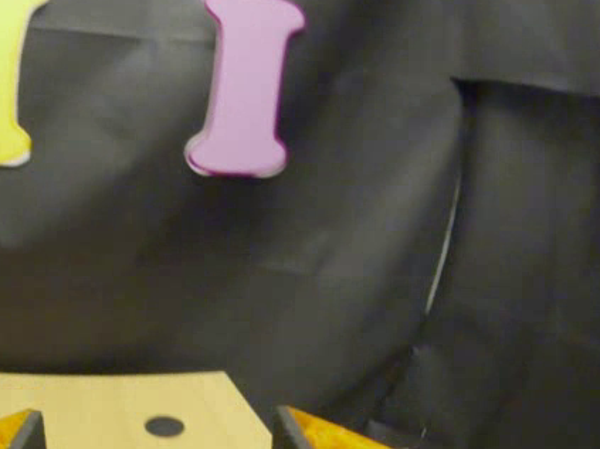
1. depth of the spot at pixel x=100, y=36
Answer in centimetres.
It's 50.2 centimetres away.
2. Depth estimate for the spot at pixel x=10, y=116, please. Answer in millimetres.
It's roughly 464 millimetres from the lens.
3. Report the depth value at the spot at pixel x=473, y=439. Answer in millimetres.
I'd estimate 710 millimetres.
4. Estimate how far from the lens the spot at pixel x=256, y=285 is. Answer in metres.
I'd say 0.681 metres.
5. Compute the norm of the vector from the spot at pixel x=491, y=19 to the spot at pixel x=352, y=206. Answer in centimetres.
About 48.4 centimetres, straight-line.
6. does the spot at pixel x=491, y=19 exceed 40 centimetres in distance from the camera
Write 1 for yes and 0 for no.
1
